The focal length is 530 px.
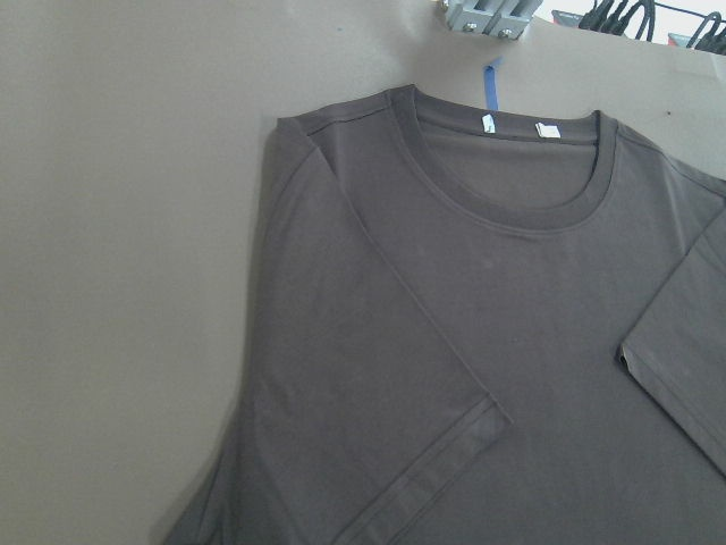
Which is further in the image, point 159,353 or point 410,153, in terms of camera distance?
point 410,153

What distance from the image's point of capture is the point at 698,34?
61.7 centimetres

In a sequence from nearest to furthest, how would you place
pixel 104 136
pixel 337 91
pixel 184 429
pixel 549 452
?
pixel 184 429
pixel 104 136
pixel 549 452
pixel 337 91

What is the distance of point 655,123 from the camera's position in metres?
0.469

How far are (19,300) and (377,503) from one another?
0.224 metres

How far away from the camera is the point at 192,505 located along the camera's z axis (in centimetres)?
27.5

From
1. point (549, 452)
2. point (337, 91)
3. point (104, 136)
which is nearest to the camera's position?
point (104, 136)

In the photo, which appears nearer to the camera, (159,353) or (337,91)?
(159,353)

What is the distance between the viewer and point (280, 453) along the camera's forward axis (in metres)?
0.295

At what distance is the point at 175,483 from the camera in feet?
0.909

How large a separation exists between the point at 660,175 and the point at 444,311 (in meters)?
0.249

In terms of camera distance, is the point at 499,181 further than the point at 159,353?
Yes

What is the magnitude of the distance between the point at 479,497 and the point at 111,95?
1.101 ft

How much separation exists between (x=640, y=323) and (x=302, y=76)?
0.307 meters

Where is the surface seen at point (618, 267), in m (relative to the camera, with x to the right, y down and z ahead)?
(0.197, -0.006, 0.407)

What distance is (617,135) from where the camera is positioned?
447 mm

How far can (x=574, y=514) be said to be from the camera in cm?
33.5

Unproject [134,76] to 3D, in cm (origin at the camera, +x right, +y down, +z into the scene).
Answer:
(-14.6, -12.7, 33.6)

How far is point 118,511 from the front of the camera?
0.266 meters

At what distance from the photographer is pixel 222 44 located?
36.2 cm

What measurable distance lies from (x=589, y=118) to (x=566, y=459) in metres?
0.277

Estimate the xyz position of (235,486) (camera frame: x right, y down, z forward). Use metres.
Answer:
(-0.069, 0.113, 0.282)

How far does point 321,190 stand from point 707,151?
1.207 feet
